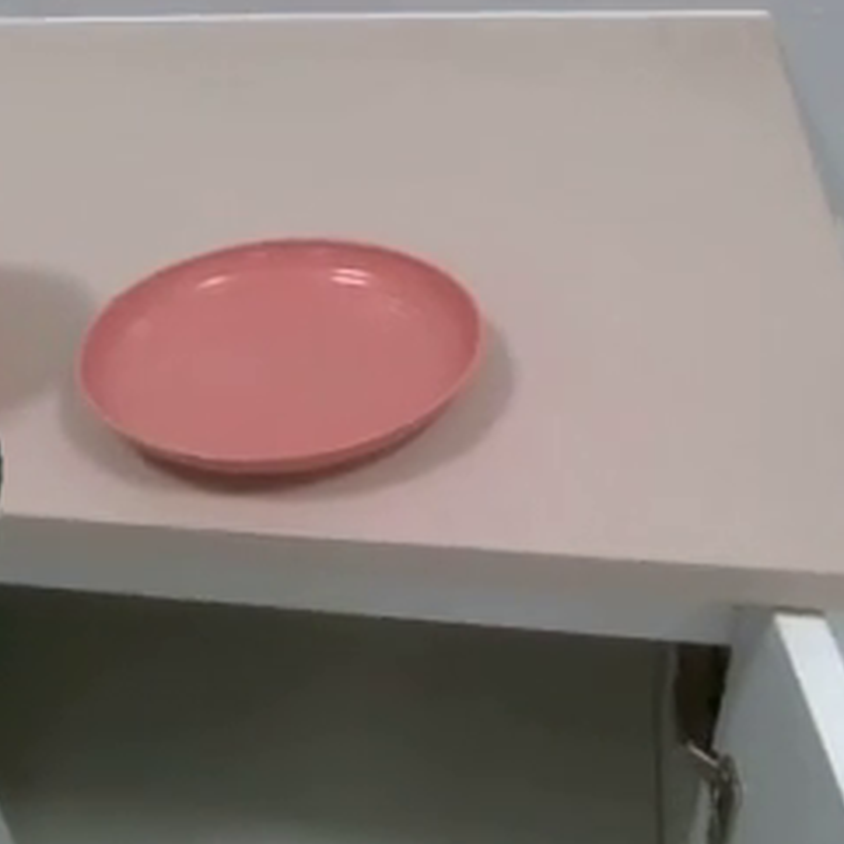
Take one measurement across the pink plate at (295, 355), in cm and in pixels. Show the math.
Actual size ~ 16.9 cm
Opposite edges: (81, 370), (483, 343)
Size in the image = sqrt((483 - 81)**2 + (370 - 343)**2) = 403 px
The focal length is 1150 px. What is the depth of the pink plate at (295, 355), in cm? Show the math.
Distance from the camera = focal length * actual size / size in the image = 1150 * 16.9 / 403 = 48.2 cm
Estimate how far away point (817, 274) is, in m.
0.523
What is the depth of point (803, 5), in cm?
81.9
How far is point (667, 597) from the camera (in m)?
0.397
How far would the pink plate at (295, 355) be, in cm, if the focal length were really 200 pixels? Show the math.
Distance from the camera = focal length * actual size / size in the image = 200 * 16.9 / 403 = 8.4 cm
